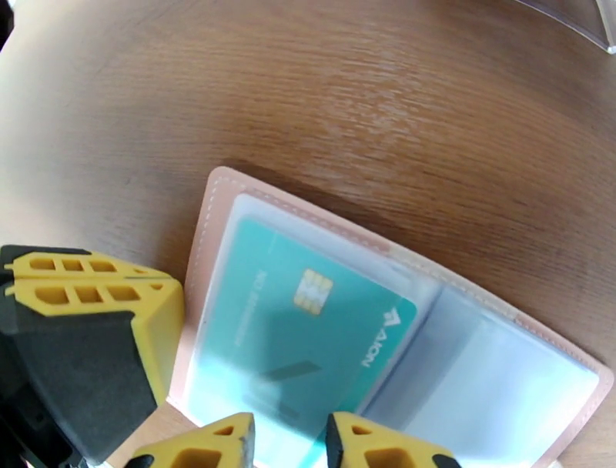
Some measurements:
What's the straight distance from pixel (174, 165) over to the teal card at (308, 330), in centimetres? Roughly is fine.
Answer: Roughly 7 centimetres.
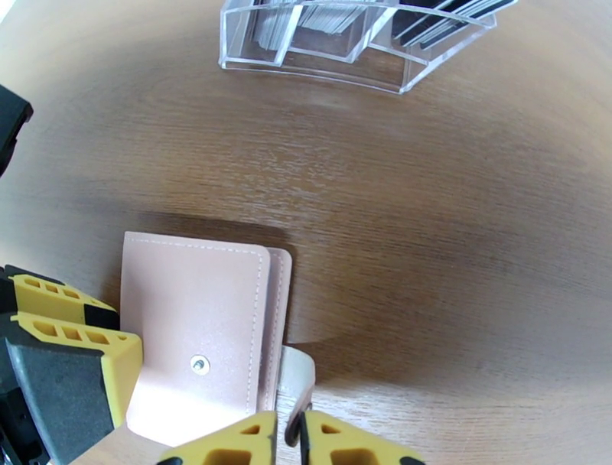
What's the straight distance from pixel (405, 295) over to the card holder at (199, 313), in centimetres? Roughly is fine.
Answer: Roughly 9 centimetres.
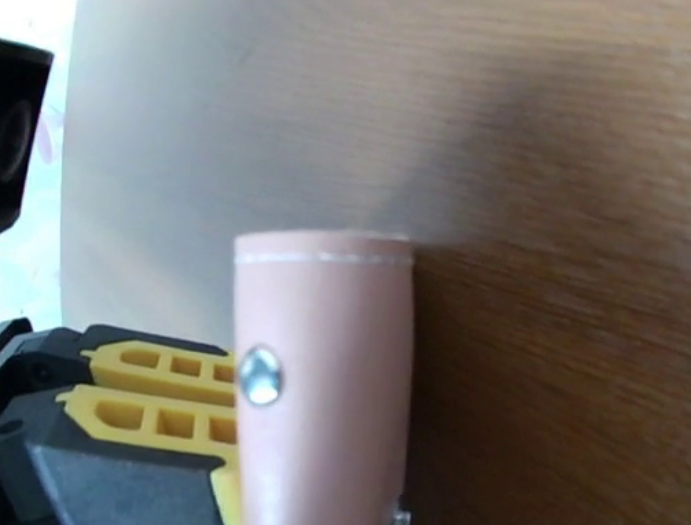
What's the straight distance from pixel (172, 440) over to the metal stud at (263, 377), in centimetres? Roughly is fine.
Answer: Roughly 5 centimetres.
